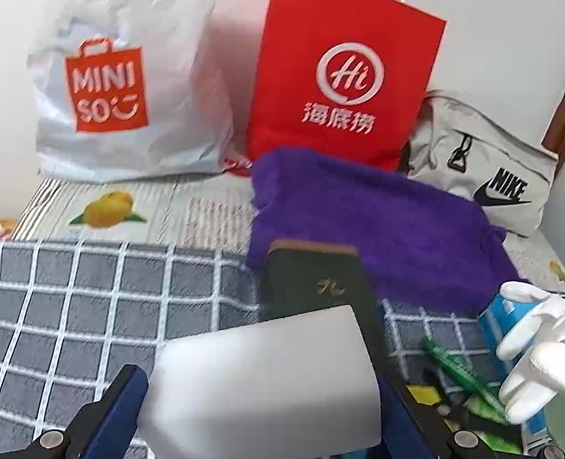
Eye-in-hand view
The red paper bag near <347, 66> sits 0.391 m from the camera.
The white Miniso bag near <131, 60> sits 0.271 m from the camera.
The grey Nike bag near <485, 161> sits 0.470 m from the camera.
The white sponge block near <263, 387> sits 0.095 m from the camera.
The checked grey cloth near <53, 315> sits 0.228 m from the camera.
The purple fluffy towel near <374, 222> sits 0.418 m from the camera.
